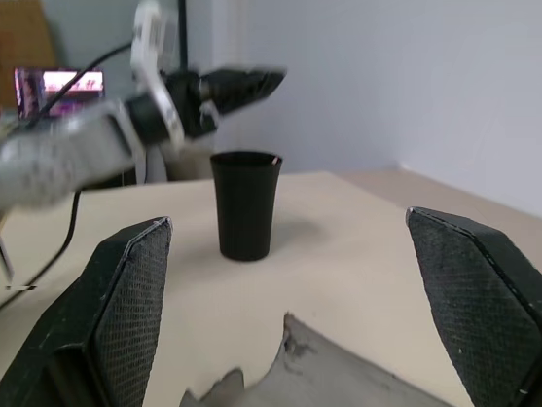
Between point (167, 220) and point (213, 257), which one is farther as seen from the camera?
point (213, 257)

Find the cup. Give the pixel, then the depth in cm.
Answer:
[247, 207], 40.4 cm

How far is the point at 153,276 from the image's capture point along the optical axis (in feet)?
0.271

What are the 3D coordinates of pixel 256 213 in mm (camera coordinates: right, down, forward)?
(-16, 11, 410)

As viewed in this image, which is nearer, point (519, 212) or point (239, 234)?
point (239, 234)

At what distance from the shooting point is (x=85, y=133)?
0.298 metres

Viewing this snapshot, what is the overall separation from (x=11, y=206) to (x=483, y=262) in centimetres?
32.8

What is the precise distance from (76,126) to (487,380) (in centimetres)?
31.2

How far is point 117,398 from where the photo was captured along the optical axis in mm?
63

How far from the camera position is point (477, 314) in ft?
0.240

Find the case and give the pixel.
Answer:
(335, 390)

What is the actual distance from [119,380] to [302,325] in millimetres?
215

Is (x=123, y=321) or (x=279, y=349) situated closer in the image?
(x=123, y=321)

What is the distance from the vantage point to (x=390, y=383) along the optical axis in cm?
22.4

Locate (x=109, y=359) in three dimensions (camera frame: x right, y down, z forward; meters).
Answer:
(-0.026, 0.025, 0.060)

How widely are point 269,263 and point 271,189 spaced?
0.278ft

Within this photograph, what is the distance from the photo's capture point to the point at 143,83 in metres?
0.308

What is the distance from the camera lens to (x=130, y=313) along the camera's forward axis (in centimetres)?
6.9

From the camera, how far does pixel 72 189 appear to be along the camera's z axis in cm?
31.0
